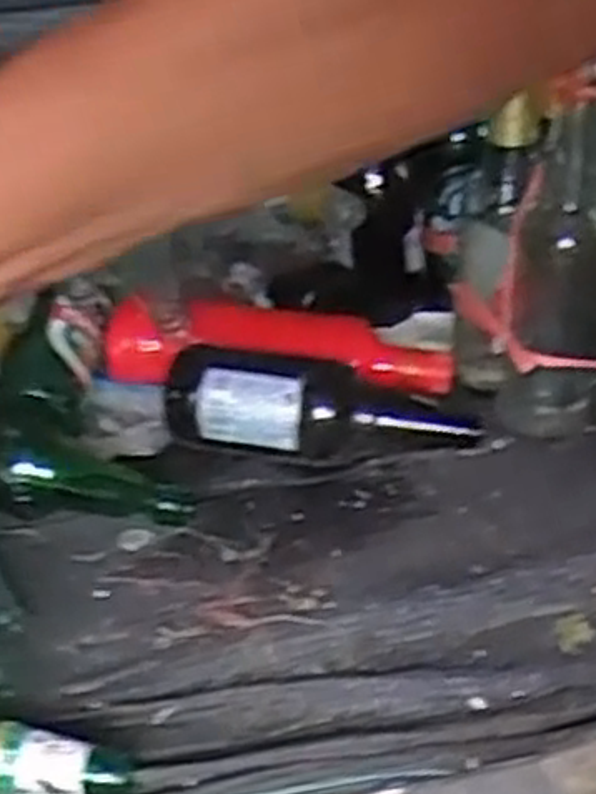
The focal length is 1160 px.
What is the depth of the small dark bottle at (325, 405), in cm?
82.3
